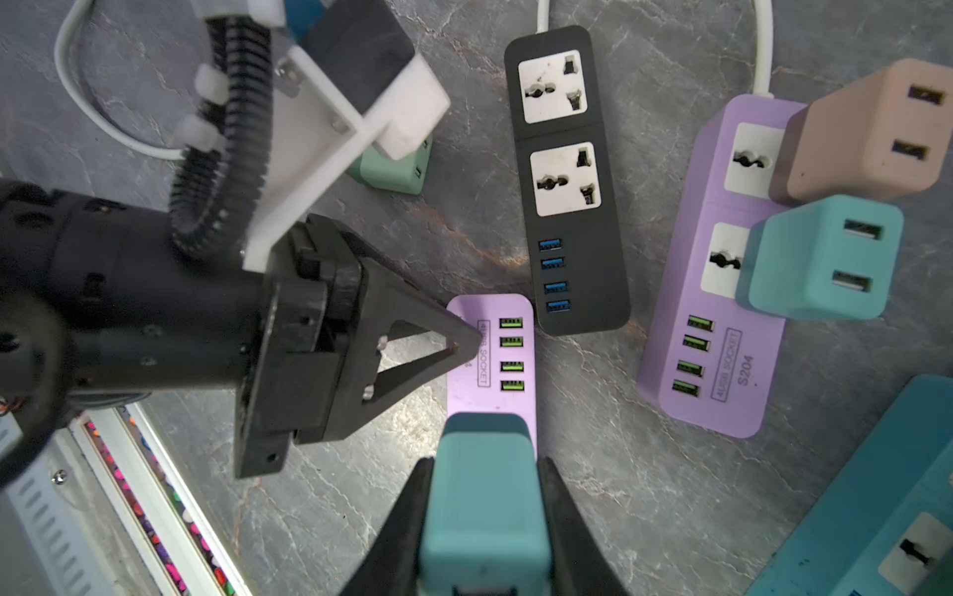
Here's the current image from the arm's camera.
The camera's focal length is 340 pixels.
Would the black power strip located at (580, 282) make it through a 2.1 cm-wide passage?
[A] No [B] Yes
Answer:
A
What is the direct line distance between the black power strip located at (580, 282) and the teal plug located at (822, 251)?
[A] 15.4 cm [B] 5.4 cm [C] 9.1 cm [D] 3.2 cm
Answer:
C
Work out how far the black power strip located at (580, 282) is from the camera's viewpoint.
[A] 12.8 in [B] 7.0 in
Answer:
B
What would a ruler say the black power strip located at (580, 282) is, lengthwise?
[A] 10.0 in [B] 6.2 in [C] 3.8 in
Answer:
B
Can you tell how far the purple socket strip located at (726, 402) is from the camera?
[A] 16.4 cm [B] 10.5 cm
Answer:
A
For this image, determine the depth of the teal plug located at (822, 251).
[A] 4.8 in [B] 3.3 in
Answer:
A
